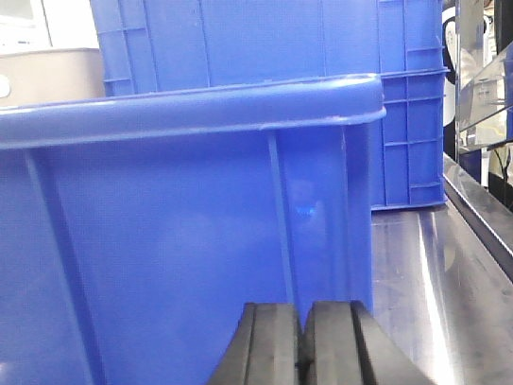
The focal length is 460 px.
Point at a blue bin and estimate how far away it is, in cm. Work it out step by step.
Location: (161, 44)
Endpoints: (101, 47), (441, 47)
Size in the image = 441 − 101 = 340 px
Physical size ≈ 40.3 cm
Depth = focal length × physical size / size in the image = 460 × 40.3 / 340 = 54.5 cm
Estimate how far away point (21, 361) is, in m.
0.230
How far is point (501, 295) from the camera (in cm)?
35.9
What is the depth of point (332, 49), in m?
0.548
